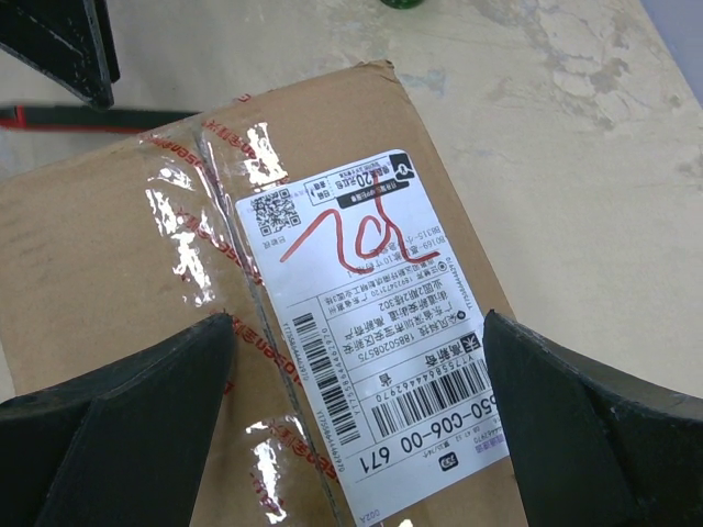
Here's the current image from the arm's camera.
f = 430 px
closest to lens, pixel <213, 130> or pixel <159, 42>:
Pixel <213, 130>
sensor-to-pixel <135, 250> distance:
163 millimetres
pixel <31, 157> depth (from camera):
363 millimetres
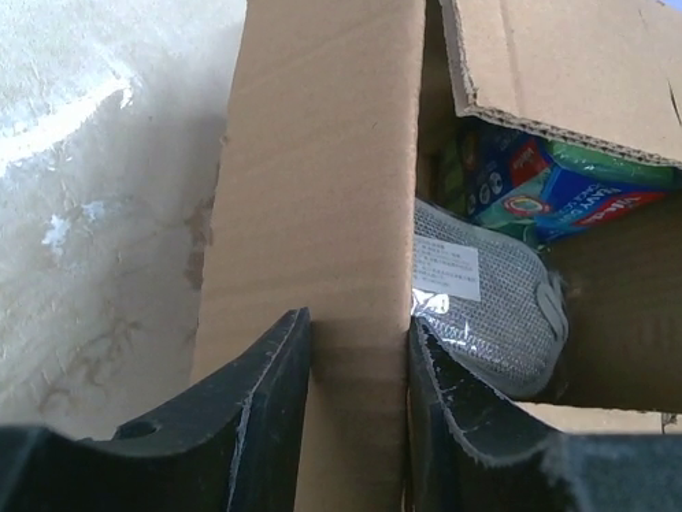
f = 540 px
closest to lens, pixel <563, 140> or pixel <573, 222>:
Pixel <563, 140>
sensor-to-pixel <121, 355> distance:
263 millimetres
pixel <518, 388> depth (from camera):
267 millimetres
